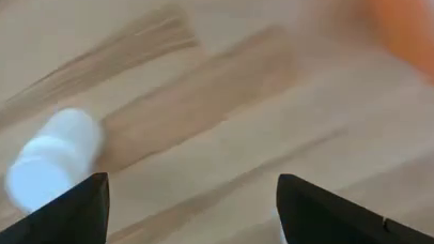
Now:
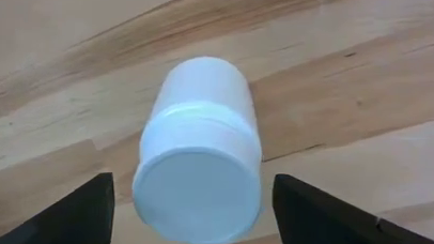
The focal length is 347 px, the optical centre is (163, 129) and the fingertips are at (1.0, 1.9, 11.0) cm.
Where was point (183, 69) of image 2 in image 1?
[54, 117]
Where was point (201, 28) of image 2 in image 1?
[62, 92]
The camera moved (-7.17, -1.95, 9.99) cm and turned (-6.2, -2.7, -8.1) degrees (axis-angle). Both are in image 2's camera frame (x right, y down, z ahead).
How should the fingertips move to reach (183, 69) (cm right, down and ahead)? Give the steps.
In image 1: (54, 117)
Lens distortion: small
With the camera's turn undone = (54, 117) rotated by (6.2, 2.7, 8.1) degrees = (76, 66)
Parallax in x = 76 - 183 = -107 px
Pixels from centre = 76 - 163 = -87 px
Depth = (focal length × move right - pixels from centre × move ahead) / parallax = (347 × (-7.17) - (-87) × 9.99) / (-107) = (-2487.99 - (-869.13)) / (-107) = -1618.86 / (-107) = 15.1 cm
Right of the camera = (x - centre x) × depth / focal length = (183 - 163) × 15.1 / 347 = 0.9 cm
Down from the camera = (y - centre y) × depth / focal length = (69 - 129) × 15.1 / 347 = -2.6 cm
Offset = (right, down, depth) - fingertips = (0.9, -2.6, 15.1) - (1.0, 1.9, 11.0) = (-0.1, -4.5, 4.1) cm
Is that point where the fingertips would close? no
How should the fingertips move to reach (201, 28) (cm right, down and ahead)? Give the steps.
In image 1: (62, 92)
Lens distortion: small
With the camera's turn undone = (62, 92) rotated by (6.2, 2.7, 8.1) degrees = (87, 41)
Parallax in x = 87 - 201 = -114 px
Pixels from centre = 87 - 163 = -76 px
Depth = (focal length × move right - pixels from centre × move ahead) / parallax = (347 × (-7.17) - (-76) × 9.99) / (-114) = (-2487.99 - (-759.24)) / (-114) = -1728.75 / (-114) = 15.2 cm
Right of the camera = (x - centre x) × depth / focal length = (201 - 163) × 15.2 / 347 = 1.7 cm
Down from the camera = (y - centre y) × depth / focal length = (28 - 129) × 15.2 / 347 = -4.4 cm
Offset = (right, down, depth) - fingertips = (1.7, -4.4, 15.2) - (1.0, 1.9, 11.0) = (0.7, -6.3, 4.2) cm
Is that point where the fingertips would close? no
